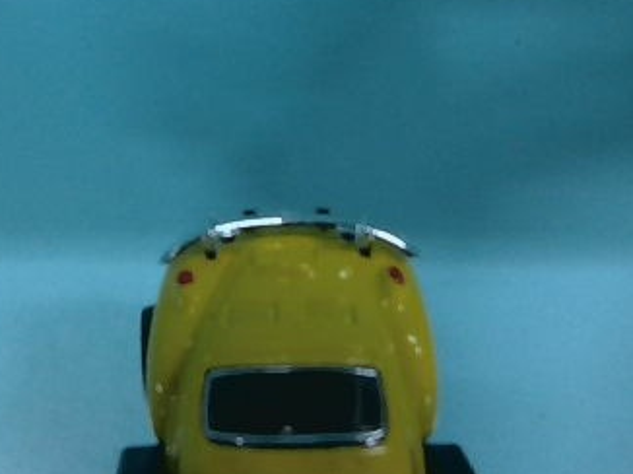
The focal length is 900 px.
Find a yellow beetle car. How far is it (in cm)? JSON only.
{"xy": [286, 333], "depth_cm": 14.2}
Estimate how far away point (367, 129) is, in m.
0.196
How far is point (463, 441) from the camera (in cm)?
20.6
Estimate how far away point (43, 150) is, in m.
0.197
